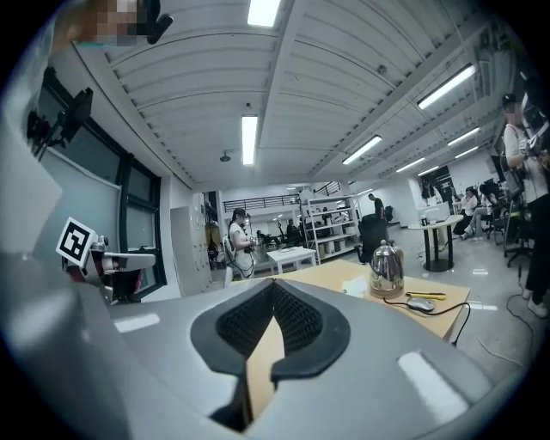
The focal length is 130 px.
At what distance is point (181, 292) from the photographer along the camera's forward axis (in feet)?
6.087

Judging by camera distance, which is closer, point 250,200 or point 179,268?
point 179,268

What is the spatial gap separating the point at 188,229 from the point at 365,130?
3812 millimetres

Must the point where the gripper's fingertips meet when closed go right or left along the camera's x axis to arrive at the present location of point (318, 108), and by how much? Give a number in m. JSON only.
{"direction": "right", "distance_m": 0.709}

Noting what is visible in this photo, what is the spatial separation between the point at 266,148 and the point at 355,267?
8.374 ft

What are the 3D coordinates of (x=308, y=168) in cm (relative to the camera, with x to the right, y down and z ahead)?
(108.3, -130.9, 385.2)

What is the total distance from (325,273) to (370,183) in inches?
197.87

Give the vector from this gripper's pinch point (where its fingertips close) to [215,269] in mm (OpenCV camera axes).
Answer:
(-1655, 1603, 3172)

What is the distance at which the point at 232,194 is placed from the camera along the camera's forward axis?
15.008 feet

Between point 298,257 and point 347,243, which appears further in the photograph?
point 347,243

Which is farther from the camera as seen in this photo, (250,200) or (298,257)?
(250,200)

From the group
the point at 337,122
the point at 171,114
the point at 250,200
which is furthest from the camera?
the point at 250,200

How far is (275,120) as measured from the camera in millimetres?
1867

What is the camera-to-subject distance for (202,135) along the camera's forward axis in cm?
183.4

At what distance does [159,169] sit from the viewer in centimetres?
190.8

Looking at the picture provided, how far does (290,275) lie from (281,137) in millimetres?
2355

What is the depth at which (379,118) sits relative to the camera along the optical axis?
1572mm

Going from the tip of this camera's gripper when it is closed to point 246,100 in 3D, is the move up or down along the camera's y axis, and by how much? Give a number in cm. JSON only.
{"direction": "up", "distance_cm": 153.1}

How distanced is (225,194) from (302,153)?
3.023 metres

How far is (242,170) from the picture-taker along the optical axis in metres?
3.301

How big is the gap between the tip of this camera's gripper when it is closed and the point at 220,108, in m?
2.107

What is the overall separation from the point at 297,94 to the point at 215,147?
1.706 m

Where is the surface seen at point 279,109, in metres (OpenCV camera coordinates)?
(0.083, -1.521, 1.652)

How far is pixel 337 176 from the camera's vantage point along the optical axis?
4305 mm

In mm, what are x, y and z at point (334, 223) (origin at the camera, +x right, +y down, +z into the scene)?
(1856, 401, 3736)

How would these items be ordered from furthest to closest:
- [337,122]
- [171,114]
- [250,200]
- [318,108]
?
1. [250,200]
2. [337,122]
3. [318,108]
4. [171,114]

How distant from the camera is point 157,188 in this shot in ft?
6.780
